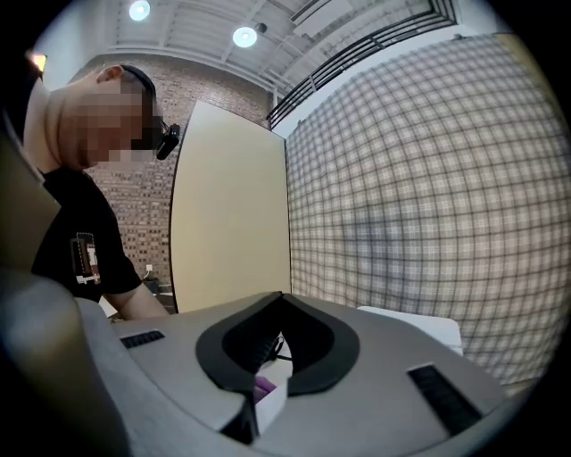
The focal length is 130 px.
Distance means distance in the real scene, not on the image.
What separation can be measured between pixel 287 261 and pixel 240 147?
0.975m

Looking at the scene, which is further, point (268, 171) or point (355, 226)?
point (268, 171)

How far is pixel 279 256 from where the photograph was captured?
105.7 cm

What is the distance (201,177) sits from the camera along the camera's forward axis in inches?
28.28

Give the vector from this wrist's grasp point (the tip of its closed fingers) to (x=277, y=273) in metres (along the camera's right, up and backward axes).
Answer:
(-0.060, -0.299, -0.917)

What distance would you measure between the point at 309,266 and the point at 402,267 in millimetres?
587

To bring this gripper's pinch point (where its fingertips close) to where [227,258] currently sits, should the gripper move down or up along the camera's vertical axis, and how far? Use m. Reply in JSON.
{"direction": "down", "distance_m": 0.133}

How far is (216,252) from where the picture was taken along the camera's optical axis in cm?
75.5

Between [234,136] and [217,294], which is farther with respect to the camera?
[234,136]

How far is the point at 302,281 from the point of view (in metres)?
0.975

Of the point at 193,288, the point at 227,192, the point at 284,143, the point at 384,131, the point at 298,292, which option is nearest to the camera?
the point at 384,131

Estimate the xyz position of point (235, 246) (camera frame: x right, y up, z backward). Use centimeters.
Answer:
(-32.2, -11.8, -84.3)

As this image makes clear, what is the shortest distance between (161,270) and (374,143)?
6.814 feet

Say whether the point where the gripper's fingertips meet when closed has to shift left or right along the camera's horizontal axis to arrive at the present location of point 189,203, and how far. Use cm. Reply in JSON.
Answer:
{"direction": "left", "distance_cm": 53.9}

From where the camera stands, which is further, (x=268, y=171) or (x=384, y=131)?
(x=268, y=171)

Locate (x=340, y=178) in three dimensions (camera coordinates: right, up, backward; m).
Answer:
(0.318, 0.294, -0.724)

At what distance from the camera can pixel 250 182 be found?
0.950 metres

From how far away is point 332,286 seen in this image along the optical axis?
752 millimetres

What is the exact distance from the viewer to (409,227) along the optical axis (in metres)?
0.436

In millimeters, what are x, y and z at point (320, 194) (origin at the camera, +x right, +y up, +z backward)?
(231, 227, -854)

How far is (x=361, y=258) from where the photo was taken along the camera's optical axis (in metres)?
0.615

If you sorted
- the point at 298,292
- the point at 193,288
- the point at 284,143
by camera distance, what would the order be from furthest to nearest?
the point at 284,143, the point at 298,292, the point at 193,288

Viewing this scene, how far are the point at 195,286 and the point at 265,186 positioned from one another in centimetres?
83.7

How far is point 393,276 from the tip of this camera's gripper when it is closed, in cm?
62.7

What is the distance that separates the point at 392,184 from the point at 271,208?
2.664ft

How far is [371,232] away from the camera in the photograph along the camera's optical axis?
57.8 centimetres

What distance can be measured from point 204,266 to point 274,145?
3.762 feet
